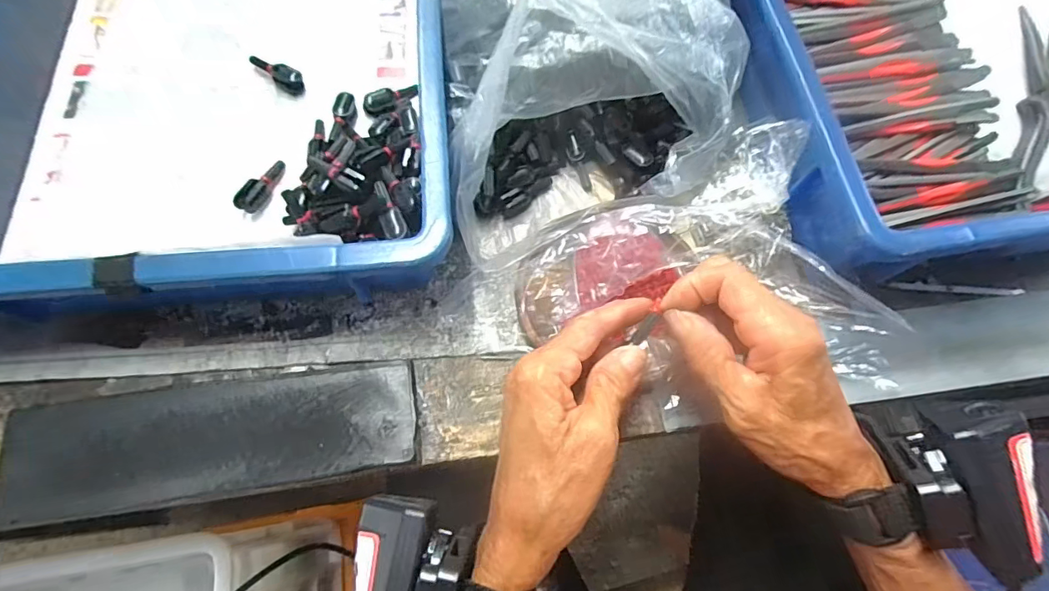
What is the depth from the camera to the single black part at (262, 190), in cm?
31.7
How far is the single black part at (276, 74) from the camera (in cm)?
34.7
